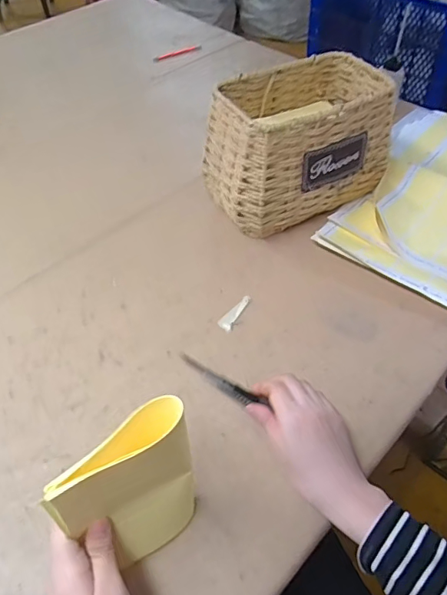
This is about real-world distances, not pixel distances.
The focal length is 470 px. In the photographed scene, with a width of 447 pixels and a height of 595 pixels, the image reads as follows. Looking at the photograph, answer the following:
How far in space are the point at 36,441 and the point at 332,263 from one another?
41.3 centimetres

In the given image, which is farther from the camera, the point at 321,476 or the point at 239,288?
the point at 239,288

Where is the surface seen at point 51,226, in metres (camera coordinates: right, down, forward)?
(-0.249, -0.103, 0.680)

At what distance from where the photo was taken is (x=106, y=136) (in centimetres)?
84.7

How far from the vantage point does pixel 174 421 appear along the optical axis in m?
0.331

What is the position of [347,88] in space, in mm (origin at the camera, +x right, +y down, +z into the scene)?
(185, -312, 699)

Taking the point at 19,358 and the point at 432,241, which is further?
the point at 432,241

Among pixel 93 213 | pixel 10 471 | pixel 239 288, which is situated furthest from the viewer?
pixel 93 213

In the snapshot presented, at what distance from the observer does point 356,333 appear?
0.566m

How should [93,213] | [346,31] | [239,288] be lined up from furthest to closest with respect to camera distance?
[346,31]
[93,213]
[239,288]

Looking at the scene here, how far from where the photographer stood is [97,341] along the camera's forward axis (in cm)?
56.1

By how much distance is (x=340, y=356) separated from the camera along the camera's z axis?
548 mm

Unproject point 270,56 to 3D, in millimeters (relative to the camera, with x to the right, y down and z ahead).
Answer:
(102, -521, 1010)

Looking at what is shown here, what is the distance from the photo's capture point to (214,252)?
64.9 centimetres

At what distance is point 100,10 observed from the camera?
46.16 inches

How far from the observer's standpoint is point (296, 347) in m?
0.558

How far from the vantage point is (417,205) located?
2.276 ft

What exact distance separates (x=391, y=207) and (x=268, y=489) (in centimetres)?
45.7

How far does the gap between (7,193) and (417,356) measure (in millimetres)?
635

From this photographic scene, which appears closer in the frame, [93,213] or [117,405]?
[117,405]

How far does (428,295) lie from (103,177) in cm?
51.8

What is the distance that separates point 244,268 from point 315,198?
0.463 feet

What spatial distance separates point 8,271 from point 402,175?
600mm
